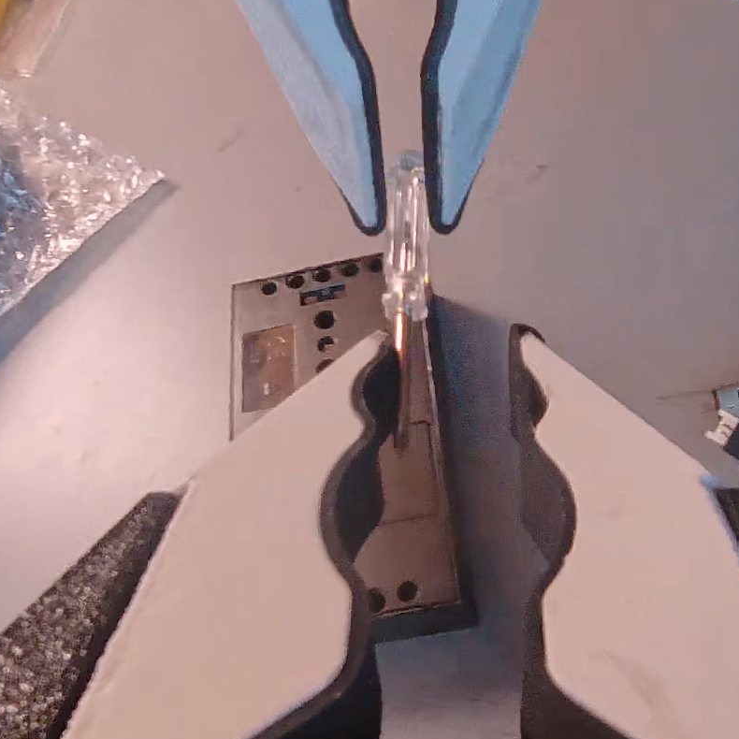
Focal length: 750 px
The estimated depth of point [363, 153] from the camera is 5.2in.
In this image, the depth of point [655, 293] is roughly 8.4in.
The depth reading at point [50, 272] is 11.1in.
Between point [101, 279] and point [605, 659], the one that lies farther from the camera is point [101, 279].
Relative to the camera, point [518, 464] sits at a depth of 7.9in.
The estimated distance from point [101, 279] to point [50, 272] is 0.7in.
